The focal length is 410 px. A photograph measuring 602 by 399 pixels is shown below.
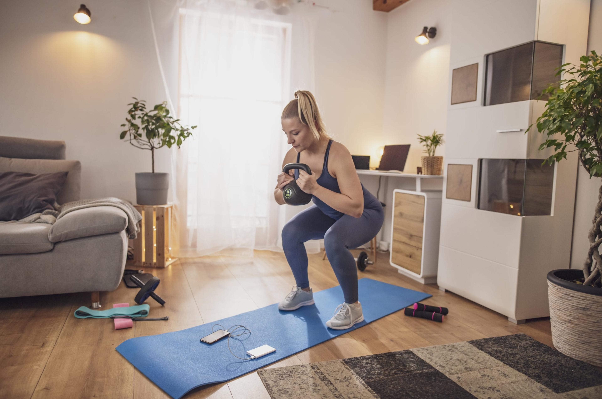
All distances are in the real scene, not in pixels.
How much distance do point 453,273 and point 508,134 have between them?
935mm

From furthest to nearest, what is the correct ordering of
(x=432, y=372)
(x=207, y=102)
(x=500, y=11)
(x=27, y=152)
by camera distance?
(x=207, y=102) → (x=27, y=152) → (x=500, y=11) → (x=432, y=372)

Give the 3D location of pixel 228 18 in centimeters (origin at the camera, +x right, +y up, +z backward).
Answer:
(-62, 156, -354)

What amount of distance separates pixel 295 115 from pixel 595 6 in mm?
1781

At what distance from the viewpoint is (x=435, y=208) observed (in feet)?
9.48

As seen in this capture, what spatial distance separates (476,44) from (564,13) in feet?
1.53

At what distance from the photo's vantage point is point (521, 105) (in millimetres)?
2188

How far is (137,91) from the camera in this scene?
3.46 meters

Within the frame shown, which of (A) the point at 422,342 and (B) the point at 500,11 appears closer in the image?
(A) the point at 422,342

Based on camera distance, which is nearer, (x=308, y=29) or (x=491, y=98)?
(x=491, y=98)

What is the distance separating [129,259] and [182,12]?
2111mm

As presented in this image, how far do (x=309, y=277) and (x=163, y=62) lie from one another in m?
2.18

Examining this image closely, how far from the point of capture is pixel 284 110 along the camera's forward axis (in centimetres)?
201

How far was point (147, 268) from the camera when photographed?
10.3ft

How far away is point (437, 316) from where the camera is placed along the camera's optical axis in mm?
2207

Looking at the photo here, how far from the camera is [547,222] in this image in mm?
2230

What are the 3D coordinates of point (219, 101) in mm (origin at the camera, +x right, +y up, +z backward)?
(-708, 849, -3564)

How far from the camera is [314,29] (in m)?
3.83

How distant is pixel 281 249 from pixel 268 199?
48 cm

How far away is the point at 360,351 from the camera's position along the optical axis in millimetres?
1840

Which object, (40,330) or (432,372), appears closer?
(432,372)

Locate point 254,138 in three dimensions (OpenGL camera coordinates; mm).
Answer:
(-418, 545, -3680)

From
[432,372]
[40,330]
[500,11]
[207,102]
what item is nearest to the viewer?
[432,372]
